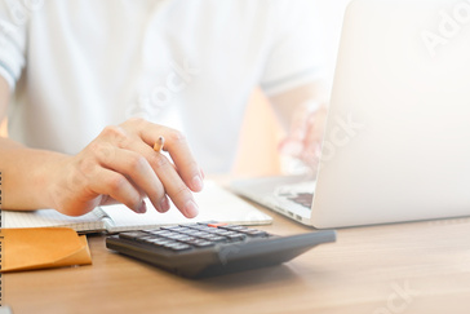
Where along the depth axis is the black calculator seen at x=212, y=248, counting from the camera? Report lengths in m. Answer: around 0.75 m
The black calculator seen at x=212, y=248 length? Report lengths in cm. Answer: around 18 cm
